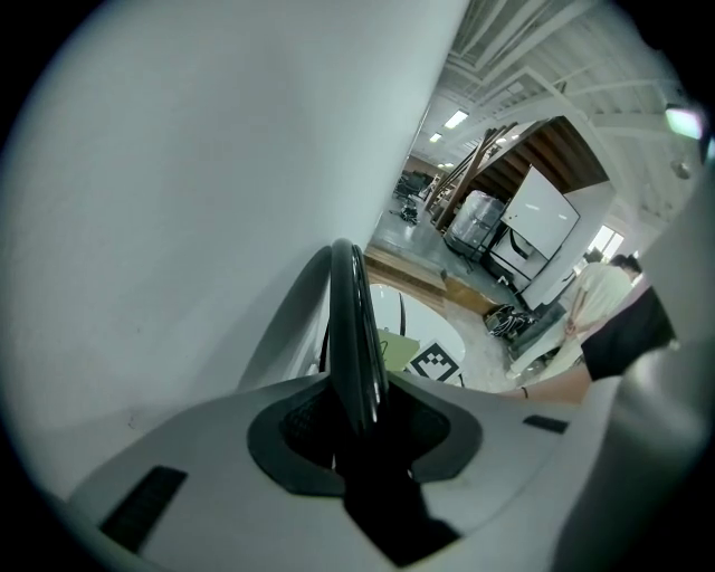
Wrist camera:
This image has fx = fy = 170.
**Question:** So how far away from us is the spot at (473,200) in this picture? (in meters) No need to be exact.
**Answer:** 2.39 m

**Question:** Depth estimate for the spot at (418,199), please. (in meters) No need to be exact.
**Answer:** 5.37 m

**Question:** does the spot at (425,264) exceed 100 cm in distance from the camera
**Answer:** yes

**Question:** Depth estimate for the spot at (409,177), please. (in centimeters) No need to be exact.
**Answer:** 491 cm

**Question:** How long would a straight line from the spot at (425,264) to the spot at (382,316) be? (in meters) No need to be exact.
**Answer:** 1.54 m

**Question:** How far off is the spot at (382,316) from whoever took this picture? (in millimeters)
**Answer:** 724 mm

